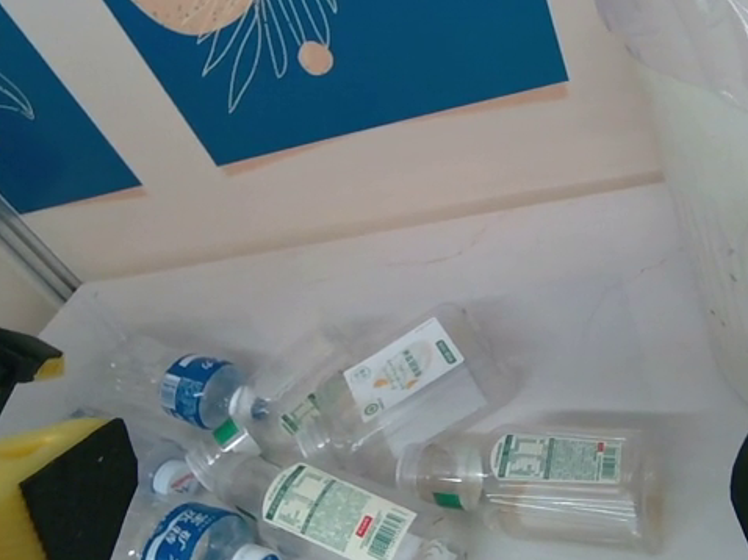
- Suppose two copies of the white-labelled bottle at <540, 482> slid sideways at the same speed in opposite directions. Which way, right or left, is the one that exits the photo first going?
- Right.
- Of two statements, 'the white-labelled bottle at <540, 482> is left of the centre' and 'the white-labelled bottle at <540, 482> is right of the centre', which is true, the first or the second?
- The second.
